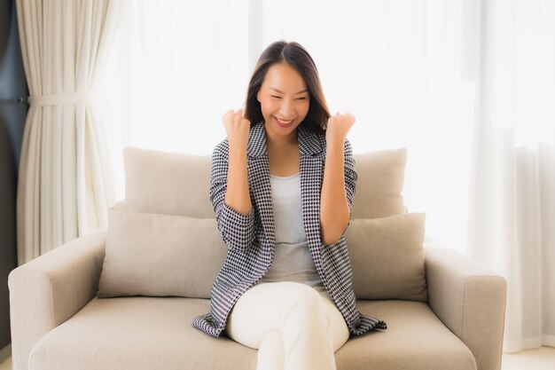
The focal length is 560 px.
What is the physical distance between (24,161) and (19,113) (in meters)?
0.23

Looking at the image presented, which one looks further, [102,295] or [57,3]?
[57,3]

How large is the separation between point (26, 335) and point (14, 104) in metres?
1.34

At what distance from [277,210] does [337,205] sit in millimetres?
194

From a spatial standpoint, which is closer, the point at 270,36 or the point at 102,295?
the point at 102,295

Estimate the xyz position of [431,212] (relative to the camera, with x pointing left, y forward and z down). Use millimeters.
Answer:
(-758, 2740, 135)

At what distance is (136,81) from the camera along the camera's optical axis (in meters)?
2.72

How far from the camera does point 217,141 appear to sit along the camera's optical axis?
2.72 meters

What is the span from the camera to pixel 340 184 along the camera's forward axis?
1697mm

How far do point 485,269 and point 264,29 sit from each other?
62.1 inches

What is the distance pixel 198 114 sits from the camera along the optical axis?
2.70 m

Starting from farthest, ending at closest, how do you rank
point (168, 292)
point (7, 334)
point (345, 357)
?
point (7, 334), point (168, 292), point (345, 357)

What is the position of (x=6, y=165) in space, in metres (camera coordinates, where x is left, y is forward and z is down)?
(1.26, 2.59, -0.09)

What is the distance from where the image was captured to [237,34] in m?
2.69

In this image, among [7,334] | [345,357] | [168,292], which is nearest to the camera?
[345,357]

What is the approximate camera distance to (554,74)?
2.62m

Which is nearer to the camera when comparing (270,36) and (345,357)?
(345,357)

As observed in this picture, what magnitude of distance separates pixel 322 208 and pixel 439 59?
4.48ft

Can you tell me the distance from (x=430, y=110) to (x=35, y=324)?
77.0 inches

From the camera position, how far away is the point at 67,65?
2.61 m

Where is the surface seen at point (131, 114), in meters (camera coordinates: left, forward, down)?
(0.71, 2.71, -0.34)

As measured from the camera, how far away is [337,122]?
68.2 inches

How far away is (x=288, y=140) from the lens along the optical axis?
191cm
